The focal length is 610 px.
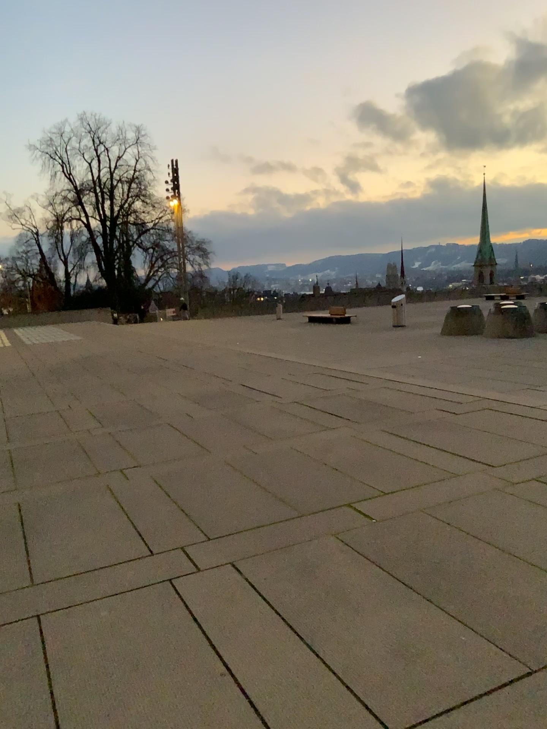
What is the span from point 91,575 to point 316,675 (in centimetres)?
168

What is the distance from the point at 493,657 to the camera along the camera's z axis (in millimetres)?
2711

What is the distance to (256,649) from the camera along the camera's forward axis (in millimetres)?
2881

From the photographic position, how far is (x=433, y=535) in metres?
3.96

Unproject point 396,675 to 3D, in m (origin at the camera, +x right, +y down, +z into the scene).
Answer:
(0.54, 1.38, 2.63)

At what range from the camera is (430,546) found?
380cm

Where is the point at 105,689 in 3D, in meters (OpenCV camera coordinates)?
(-0.73, 1.46, 2.66)

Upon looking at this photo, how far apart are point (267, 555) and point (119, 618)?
1.01 m

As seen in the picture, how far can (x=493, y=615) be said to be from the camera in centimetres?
303

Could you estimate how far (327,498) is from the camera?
4.75m

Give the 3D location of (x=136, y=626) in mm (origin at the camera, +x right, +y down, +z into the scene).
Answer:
(-700, 1395, 3131)

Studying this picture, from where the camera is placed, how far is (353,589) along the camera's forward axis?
11.0ft

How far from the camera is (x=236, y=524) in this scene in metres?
4.37

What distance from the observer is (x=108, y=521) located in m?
4.54
